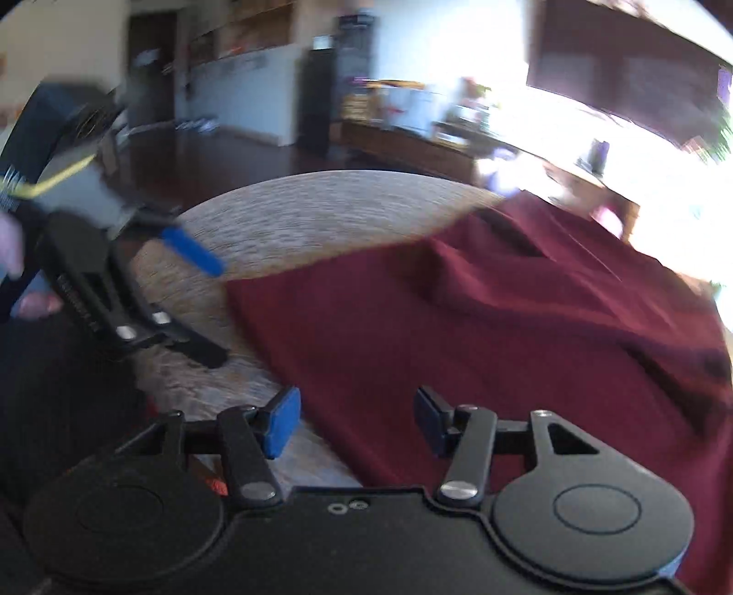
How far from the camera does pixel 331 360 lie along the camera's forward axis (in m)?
0.227

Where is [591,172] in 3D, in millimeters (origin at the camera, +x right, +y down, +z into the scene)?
(1230, -769, 1400)

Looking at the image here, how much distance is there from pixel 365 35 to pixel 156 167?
199.1cm

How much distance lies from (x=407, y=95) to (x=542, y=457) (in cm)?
211.3

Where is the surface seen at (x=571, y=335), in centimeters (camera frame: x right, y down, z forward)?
(18.1, 1.7, 25.4)

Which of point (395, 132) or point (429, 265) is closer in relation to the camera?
point (429, 265)

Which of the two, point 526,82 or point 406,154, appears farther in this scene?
point 406,154

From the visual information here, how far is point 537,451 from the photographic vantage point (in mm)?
67

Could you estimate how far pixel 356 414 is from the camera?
198 mm

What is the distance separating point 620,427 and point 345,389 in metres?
0.203

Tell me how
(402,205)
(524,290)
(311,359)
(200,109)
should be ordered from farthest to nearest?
(200,109), (402,205), (524,290), (311,359)

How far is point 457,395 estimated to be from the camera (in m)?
0.208

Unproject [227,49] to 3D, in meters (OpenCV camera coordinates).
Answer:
(-1.620, -3.209, 2.928)

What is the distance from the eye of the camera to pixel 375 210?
44.1 centimetres

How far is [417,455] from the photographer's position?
178mm

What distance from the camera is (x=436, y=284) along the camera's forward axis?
275 mm

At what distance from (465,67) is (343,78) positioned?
2.922 feet

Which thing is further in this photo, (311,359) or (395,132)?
(395,132)

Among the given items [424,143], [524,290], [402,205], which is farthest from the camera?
[424,143]

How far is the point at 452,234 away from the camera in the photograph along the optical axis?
1.301 ft

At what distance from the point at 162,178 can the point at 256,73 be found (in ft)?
5.144

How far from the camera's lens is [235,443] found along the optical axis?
74mm

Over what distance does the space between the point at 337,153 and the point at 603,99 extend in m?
1.897
